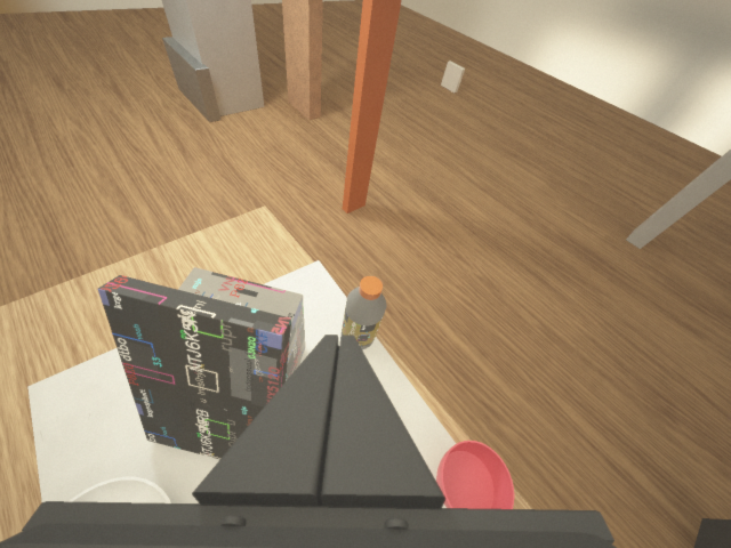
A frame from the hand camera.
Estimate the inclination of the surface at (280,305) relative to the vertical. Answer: 90 degrees
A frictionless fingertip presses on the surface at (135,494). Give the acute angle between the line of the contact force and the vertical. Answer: 38 degrees
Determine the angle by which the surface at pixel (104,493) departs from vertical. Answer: 44 degrees
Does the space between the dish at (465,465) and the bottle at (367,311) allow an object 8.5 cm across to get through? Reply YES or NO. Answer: YES
